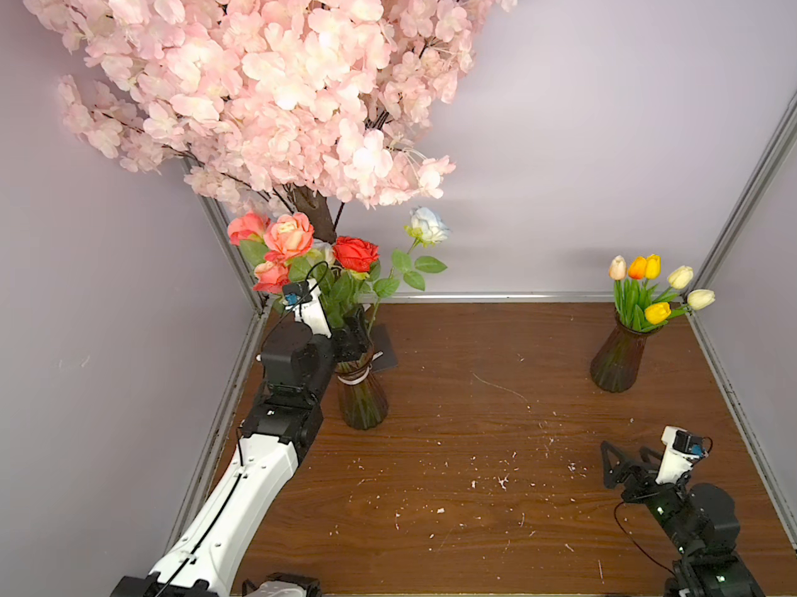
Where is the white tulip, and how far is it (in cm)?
(699, 297), 83.1 cm
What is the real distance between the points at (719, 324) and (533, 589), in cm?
87.3
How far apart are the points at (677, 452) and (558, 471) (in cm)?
27.0
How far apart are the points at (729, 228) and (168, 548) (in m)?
1.380
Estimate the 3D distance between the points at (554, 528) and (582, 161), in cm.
105.9
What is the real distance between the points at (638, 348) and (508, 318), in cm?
35.9
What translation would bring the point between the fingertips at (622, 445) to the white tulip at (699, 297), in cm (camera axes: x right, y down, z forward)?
14.4, -26.6, 1.4
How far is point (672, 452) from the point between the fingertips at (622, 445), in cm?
11.0
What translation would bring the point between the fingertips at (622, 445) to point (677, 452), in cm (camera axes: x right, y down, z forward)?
4.2, -1.5, -10.9
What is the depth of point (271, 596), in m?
0.589
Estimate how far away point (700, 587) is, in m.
0.605
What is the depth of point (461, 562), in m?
0.819
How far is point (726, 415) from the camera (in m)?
1.006
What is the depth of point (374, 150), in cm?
43.7
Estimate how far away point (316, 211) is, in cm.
79.0
